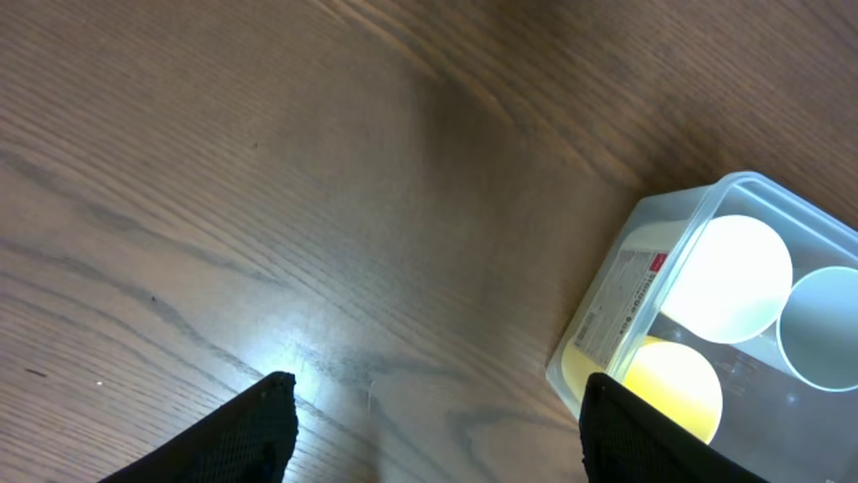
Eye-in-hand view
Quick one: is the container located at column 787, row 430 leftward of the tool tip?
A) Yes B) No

B

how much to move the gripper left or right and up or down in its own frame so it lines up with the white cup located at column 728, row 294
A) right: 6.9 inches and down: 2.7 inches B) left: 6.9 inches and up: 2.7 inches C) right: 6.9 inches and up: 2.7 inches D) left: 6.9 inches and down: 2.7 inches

A

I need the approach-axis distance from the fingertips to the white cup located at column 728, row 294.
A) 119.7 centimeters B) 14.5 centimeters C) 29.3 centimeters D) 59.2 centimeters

B

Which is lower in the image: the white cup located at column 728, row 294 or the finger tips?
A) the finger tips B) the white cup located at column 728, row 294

A

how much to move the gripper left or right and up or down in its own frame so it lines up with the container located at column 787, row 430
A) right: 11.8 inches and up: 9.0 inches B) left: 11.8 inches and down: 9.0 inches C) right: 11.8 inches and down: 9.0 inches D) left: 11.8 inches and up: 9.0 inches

C

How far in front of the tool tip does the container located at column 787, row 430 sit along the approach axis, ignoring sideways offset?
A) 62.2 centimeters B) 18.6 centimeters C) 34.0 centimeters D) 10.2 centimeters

B

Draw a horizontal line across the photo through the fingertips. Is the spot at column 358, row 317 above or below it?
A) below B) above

B

